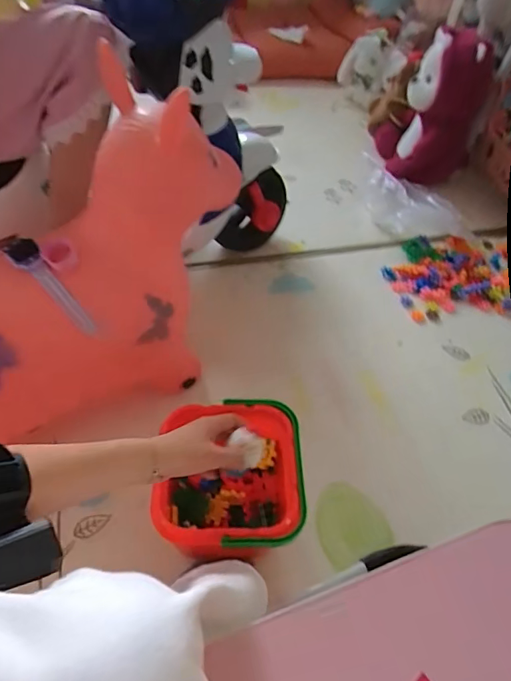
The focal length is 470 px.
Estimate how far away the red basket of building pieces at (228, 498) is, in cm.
60.9
